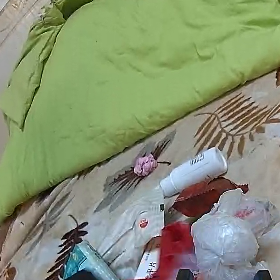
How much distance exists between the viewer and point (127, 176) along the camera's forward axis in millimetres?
457

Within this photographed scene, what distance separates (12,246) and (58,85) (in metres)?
0.394

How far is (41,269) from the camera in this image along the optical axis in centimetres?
39.7

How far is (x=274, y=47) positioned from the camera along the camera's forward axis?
0.388 m

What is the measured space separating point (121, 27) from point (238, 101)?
1.118 feet

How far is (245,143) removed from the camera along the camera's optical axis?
1.004 ft

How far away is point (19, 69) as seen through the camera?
0.771 metres

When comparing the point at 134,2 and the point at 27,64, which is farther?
the point at 27,64

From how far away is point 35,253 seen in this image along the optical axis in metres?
0.474

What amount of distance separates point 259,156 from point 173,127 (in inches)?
8.66

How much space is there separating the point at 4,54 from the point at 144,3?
645 mm

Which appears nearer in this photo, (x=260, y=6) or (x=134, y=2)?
(x=260, y=6)

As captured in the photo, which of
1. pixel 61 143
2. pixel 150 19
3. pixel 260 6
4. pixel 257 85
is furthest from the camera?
pixel 61 143

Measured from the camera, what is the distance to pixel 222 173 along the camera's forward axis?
289mm

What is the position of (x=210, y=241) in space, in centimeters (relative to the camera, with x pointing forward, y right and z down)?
(11.5, 3.0, 4.4)

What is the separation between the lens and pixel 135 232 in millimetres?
240

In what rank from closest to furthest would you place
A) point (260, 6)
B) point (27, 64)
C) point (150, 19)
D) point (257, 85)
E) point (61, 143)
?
point (257, 85) < point (260, 6) < point (150, 19) < point (61, 143) < point (27, 64)

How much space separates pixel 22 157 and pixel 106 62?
30.7cm

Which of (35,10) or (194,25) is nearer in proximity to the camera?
(194,25)

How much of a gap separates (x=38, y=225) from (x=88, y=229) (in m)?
0.244

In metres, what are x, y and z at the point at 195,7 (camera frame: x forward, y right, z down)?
(0.524, 0.091, -0.272)

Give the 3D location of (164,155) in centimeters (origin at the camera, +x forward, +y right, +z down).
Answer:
(42.2, 3.6, 2.4)

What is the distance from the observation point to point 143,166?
1.321 ft
